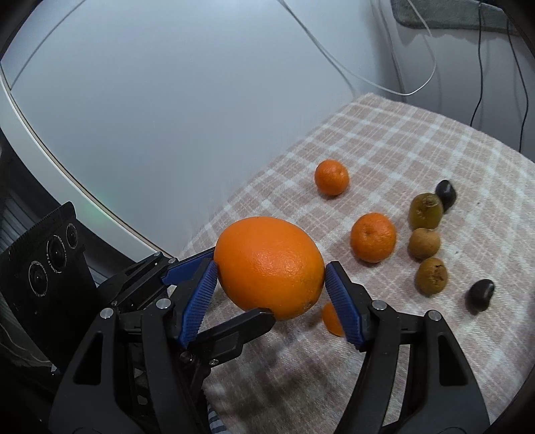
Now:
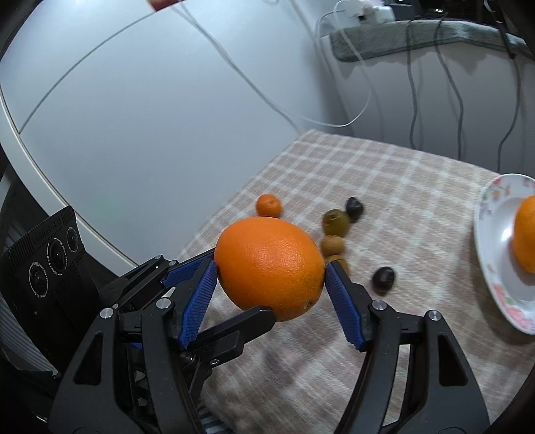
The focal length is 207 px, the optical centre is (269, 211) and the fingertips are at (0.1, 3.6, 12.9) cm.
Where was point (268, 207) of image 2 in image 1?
[335, 177]
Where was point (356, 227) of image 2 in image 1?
[447, 220]
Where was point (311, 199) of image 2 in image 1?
[385, 174]
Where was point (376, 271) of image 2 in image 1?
[474, 283]
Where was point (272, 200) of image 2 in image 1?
[339, 169]
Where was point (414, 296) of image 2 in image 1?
[502, 316]
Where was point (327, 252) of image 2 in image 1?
[424, 251]
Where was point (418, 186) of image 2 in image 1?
[503, 180]
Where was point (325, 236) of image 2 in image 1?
[415, 228]
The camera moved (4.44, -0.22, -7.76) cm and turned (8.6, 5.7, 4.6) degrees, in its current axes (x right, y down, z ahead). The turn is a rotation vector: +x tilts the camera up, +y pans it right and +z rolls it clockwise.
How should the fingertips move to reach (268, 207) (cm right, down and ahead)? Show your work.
In image 1: (335, 177)
Lens distortion: small
With the camera's turn undone = (335, 177) rotated by (-8.6, -5.7, -4.6) degrees = (311, 205)
Parallax in x = 311 - 268 = 43 px
Pixels from centre = 311 - 269 = 42 px
Depth = (focal length * move right - pixels from centre * move ahead) / parallax = (207 * 4.44 - 42 * (-7.76)) / 43 = (919.08 - (-325.92)) / 43 = 1245 / 43 = 29.0 cm
Right of the camera = (x - centre x) * depth / focal length = (268 - 269) * 29.0 / 207 = -0.1 cm
Down from the camera = (y - centre y) * depth / focal length = (207 - 211) * 29.0 / 207 = -0.6 cm
Offset = (right, down, depth) - fingertips = (-0.1, -0.6, 29.0) - (0.1, 3.6, 12.9) = (-0.2, -4.2, 16.1) cm
Between the fingers? no
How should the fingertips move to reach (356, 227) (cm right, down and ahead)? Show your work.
In image 1: (447, 220)
Lens distortion: too large to triangulate
Estimated depth ≈ 22.1 cm
Right of the camera ≈ 10.1 cm
Down from the camera ≈ 1.9 cm
Offset = (right, down, depth) - fingertips = (10.1, 1.9, 22.1) - (0.1, 3.6, 12.9) = (10.0, -1.7, 9.2) cm
Between the fingers? no
